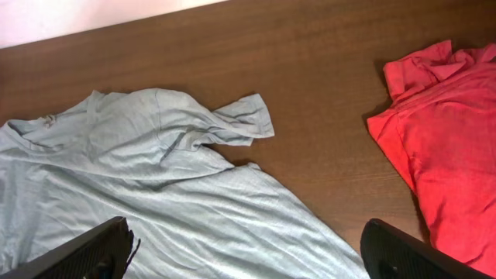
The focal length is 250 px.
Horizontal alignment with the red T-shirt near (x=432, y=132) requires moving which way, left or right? Right, that's it.
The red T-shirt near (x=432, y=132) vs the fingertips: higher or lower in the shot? The red T-shirt near (x=432, y=132) is higher in the shot.
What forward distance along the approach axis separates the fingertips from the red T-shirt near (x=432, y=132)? About 25.6 cm along the axis.
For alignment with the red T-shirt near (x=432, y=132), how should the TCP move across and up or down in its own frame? It's 26.4 cm to the right and 6.7 cm down.
